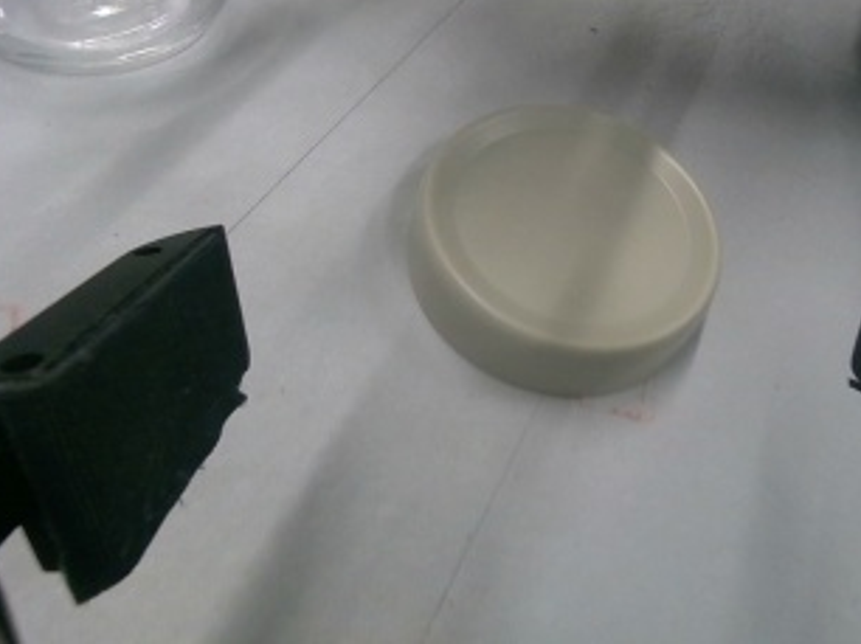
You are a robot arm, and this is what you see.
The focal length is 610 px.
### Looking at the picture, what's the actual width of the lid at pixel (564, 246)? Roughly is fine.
8 centimeters.

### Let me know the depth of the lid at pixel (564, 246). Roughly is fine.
15 centimeters.

